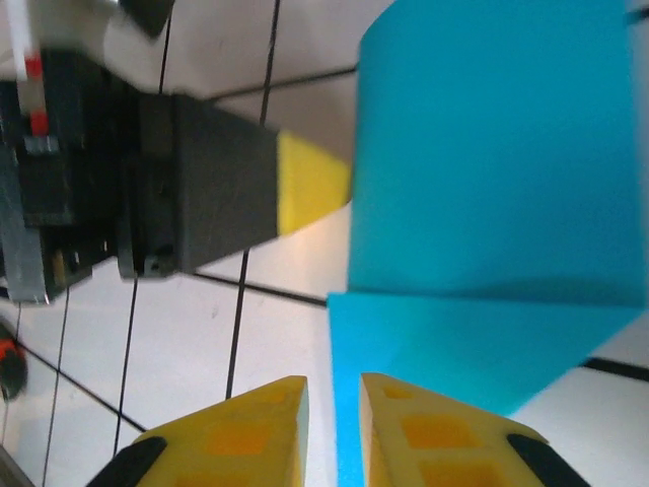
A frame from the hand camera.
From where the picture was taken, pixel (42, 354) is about 34.0 cm away.
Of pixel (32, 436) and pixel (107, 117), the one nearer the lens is pixel (107, 117).
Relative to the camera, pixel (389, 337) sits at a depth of 13.9 cm.
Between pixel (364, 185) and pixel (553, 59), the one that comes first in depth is pixel (553, 59).
